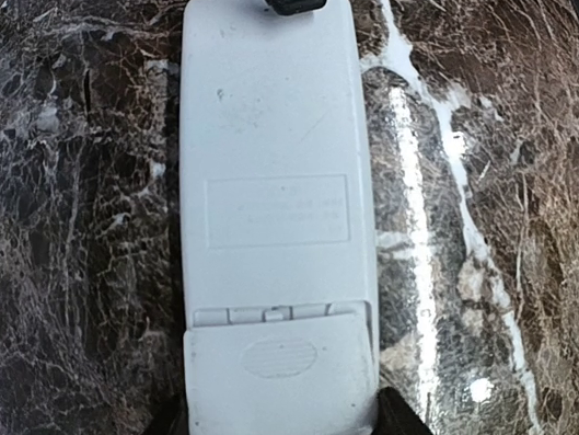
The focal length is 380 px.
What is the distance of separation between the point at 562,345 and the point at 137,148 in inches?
6.95

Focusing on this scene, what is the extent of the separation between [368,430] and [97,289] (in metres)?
0.094

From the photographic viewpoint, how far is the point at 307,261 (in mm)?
98

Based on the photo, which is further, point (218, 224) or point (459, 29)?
point (459, 29)

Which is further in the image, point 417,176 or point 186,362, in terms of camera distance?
point 417,176

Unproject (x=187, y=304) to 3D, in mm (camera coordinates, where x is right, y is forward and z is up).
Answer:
(-27, 97, -23)

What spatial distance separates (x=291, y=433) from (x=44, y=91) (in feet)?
0.474

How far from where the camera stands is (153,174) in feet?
0.385

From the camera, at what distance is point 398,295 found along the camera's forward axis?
0.117 meters

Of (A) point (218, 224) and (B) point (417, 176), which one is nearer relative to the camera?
(A) point (218, 224)

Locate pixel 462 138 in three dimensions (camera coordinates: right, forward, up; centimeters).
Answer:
(6.2, 12.3, 2.8)

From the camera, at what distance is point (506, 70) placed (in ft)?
0.417

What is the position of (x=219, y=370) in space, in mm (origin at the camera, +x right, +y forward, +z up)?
(-17, 89, -39)

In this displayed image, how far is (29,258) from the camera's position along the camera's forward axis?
0.112m

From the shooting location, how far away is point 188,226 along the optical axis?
0.322 ft

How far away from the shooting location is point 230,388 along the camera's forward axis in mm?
87

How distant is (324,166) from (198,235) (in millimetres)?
38

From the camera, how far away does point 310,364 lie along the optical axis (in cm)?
9.1

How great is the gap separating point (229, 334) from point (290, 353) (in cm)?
1.6

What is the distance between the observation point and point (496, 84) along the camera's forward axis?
0.126 m

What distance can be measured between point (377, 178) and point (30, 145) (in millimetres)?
127
